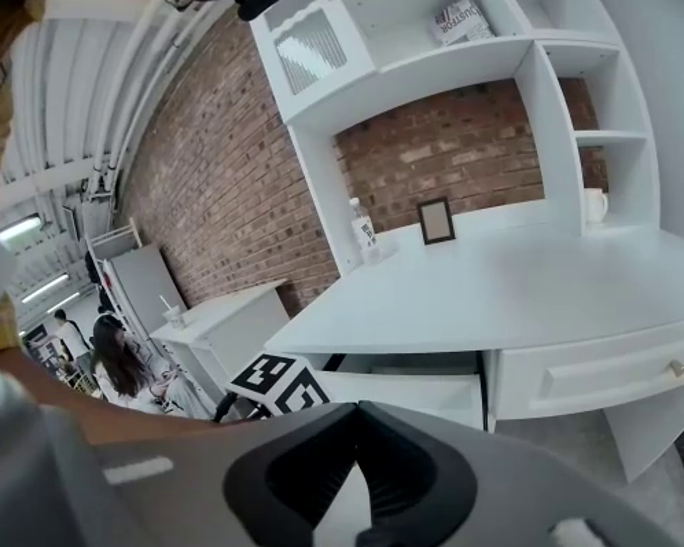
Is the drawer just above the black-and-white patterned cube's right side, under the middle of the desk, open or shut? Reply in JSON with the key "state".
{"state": "open"}
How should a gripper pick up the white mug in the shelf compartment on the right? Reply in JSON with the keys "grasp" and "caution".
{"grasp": "hold it by the handle or around its sides", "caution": "keep it level in case there is liquid inside, and avoid knocking it against the shelf"}
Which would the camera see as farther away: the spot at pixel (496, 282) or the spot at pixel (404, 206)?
the spot at pixel (404, 206)
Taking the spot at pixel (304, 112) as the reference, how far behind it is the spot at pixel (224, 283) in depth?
98.5 centimetres
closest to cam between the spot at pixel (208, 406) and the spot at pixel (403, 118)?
the spot at pixel (403, 118)
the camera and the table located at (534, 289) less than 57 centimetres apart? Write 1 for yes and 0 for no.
1
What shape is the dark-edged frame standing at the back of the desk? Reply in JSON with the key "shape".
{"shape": "rectangular"}
